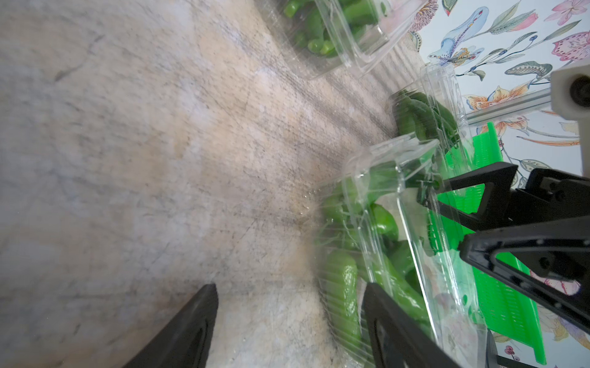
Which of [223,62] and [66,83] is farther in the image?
[223,62]

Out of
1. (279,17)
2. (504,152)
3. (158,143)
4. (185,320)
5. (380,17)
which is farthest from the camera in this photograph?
(504,152)

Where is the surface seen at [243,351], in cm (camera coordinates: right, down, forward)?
(-2.6, 8.4, 10.8)

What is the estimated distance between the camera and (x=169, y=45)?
106mm

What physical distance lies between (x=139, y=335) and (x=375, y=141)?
263 millimetres

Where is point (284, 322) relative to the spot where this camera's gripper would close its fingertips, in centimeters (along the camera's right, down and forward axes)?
(-0.5, 3.2, 3.2)

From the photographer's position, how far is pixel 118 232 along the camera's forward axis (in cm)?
8.1

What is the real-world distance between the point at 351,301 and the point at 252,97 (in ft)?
0.457

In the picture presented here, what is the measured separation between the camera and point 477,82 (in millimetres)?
583

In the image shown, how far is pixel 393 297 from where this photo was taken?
0.124 m

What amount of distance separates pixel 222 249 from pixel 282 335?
0.064 meters

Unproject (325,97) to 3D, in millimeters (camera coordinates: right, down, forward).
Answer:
(32, -73, 197)

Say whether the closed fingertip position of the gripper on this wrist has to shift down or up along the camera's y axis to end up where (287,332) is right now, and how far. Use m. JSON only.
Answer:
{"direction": "down", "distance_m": 0.038}

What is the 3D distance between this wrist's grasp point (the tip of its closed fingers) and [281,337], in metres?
0.049

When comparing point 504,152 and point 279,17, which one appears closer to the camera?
point 279,17

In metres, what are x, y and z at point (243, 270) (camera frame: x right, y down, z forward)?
(-0.027, 0.047, 0.114)

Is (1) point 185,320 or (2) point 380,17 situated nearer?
(1) point 185,320

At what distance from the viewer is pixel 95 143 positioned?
0.265 ft

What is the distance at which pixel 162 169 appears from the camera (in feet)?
0.312

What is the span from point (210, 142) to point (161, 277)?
0.211 ft

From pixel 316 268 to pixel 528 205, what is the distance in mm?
178

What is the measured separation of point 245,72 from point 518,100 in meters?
0.878

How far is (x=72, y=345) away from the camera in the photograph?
2.73 inches

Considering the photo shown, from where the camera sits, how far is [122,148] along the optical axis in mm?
87

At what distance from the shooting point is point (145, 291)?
0.084 meters

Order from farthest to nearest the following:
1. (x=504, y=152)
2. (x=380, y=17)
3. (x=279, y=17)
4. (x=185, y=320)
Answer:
(x=504, y=152) > (x=279, y=17) > (x=380, y=17) > (x=185, y=320)

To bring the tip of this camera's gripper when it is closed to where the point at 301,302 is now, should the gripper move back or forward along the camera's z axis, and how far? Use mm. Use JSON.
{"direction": "forward", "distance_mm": 43}
